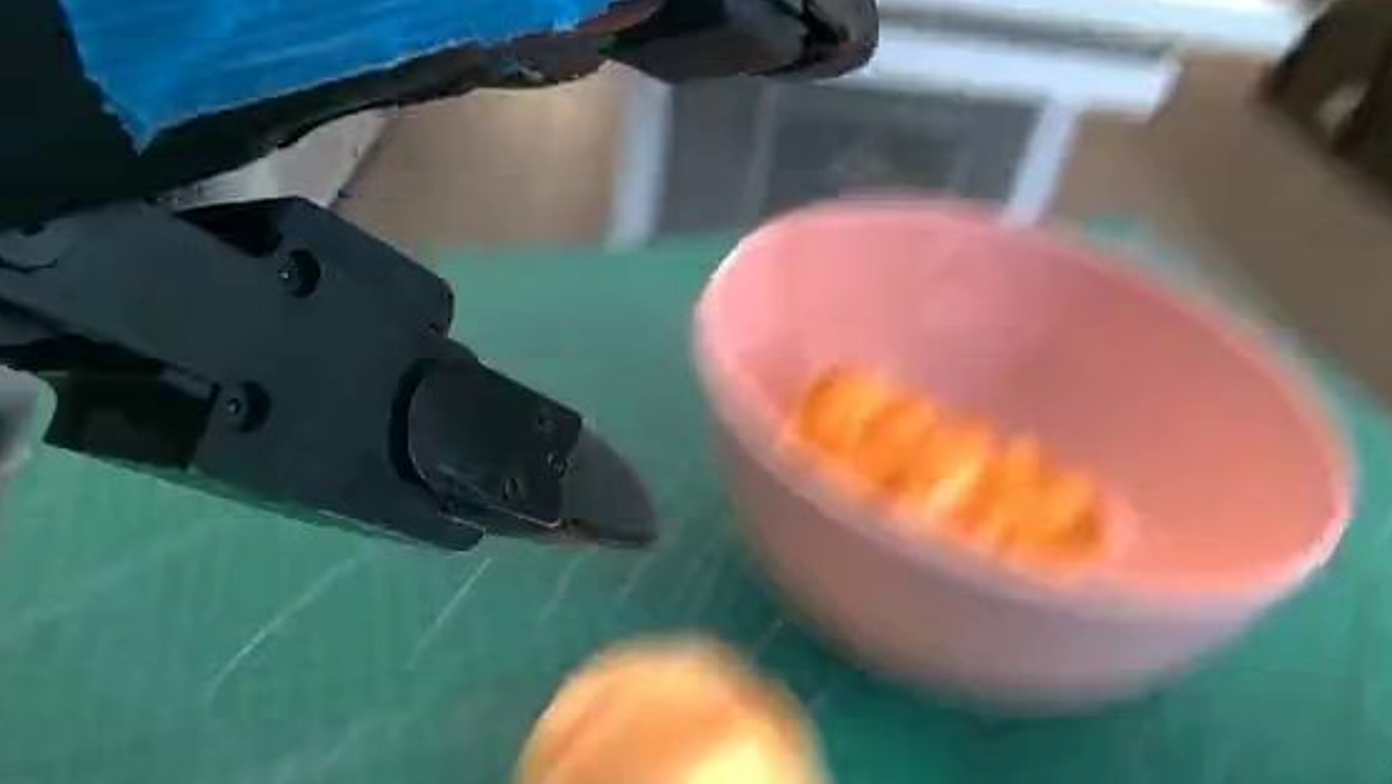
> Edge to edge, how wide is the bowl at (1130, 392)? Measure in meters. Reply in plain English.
The real-world width of the bowl at (1130, 392) is close to 0.168 meters.
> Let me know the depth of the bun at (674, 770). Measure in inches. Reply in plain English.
The z-distance from the camera to the bun at (674, 770) is 8.5 inches.
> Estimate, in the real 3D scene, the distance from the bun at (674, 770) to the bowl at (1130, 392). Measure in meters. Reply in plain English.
The bun at (674, 770) and the bowl at (1130, 392) are 0.224 meters apart.
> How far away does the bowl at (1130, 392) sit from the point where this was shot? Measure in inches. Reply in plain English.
In camera coordinates, the bowl at (1130, 392) has a depth of 13.9 inches.
